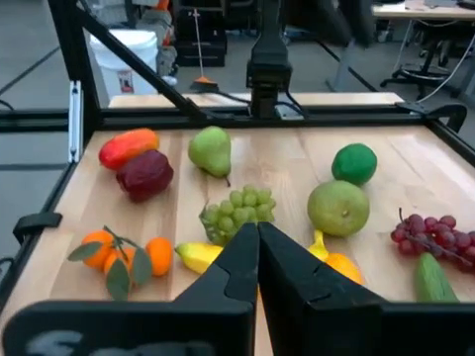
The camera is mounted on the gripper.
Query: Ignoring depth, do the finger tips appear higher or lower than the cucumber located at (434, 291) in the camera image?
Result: Higher.
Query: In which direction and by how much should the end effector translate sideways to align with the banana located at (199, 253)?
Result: 40 millimetres to the left.
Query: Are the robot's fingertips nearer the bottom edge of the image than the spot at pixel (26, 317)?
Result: No.
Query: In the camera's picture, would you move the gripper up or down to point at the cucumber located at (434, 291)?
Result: Down.
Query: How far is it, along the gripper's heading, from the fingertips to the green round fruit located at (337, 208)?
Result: Roughly 273 millimetres.
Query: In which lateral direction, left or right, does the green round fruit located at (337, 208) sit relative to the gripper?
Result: Right.
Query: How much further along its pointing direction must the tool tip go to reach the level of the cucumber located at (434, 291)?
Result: Roughly 178 millimetres.
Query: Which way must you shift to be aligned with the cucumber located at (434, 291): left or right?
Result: Right.
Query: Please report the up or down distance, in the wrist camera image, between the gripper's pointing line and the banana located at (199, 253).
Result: 159 millimetres down.
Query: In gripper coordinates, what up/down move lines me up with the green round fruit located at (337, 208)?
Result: 121 millimetres down.
